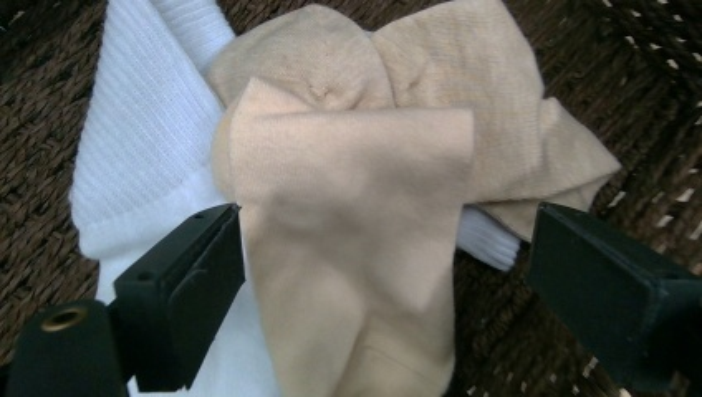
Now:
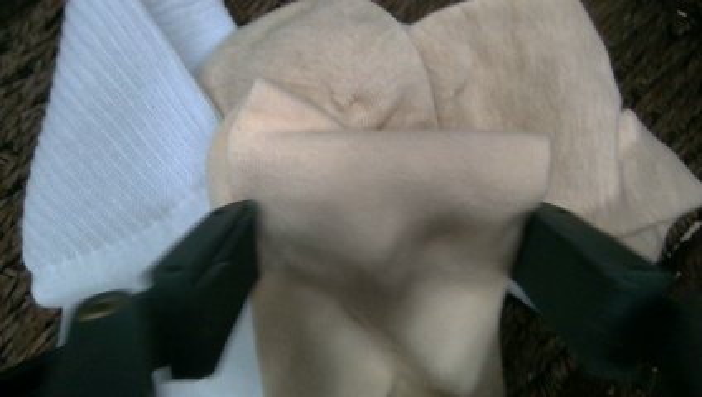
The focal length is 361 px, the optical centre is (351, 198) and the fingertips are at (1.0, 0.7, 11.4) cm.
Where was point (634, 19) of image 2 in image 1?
[568, 23]
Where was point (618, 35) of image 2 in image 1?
[554, 37]
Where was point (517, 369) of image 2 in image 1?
[471, 314]
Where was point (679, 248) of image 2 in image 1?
[606, 212]
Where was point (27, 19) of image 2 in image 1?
[66, 32]
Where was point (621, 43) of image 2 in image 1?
[557, 43]
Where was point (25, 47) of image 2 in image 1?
[65, 54]
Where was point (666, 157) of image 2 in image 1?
[582, 135]
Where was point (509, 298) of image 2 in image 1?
[460, 252]
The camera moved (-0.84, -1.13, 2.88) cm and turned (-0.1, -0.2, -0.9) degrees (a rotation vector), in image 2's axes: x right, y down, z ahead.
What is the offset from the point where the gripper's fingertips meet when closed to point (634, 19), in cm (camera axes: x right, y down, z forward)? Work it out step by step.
Match in image 1: (568, 23)
Lens distortion: small
Corrected for the turn = (568, 23) rotated by (0.1, 0.2, 0.9) degrees = (573, 25)
Parallax in x = 573 - 634 = -61 px
Pixels from centre = 573 - 351 = 222 px
Depth = (focal length × move right - pixels from centre × move ahead) / parallax = (361 × (-0.84) - 222 × 2.88) / (-61) = (-303.24 - 639.36) / (-61) = -942.6 / (-61) = 15.5 cm
Right of the camera ≈ 12.3 cm
Down from the camera ≈ -7.9 cm
From the fingertips = (right, down, depth) - fingertips = (12.3, -7.9, 15.5) - (1.0, 0.7, 11.4) = (11.3, -8.6, 4.1) cm
Is that point where the fingertips would close? no
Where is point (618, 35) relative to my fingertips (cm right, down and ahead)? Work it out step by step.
Match in image 1: (554, 37)
Lens distortion: small
Corrected for the turn = (554, 37) rotated by (0.1, 0.2, 0.9) degrees = (558, 39)
Parallax in x = 558 - 618 = -60 px
Pixels from centre = 558 - 351 = 207 px
Depth = (focal length × move right - pixels from centre × move ahead) / parallax = (361 × (-0.84) - 207 × 2.88) / (-60) = (-303.24 - 596.16) / (-60) = -899.4 / (-60) = 15.0 cm
Right of the camera ≈ 11.2 cm
Down from the camera ≈ -6.9 cm
From the fingertips = (right, down, depth) - fingertips = (11.2, -6.9, 15.0) - (1.0, 0.7, 11.4) = (10.2, -7.6, 3.6) cm
Is that point where the fingertips would close? no
